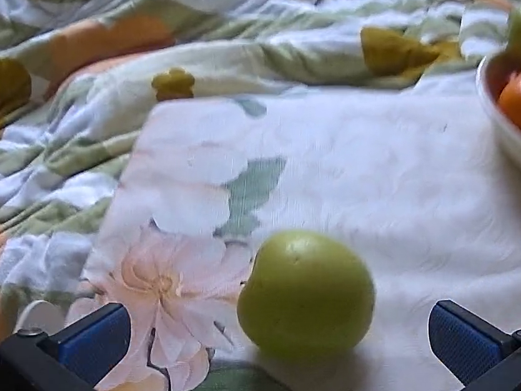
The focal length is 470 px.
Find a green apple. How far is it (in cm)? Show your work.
Position in the image: (308, 295)
Opposite edges: (285, 357), (334, 239)
Size in the image = sqrt((334 - 285)**2 + (357 - 239)**2) = 128 px
Physical size ~ 4.9 cm
Distance = focal length * physical size / size in the image = 470 * 4.9 / 128 = 18.0 cm
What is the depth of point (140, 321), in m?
0.208
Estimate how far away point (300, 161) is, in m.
0.282
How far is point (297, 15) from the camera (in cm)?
79.3
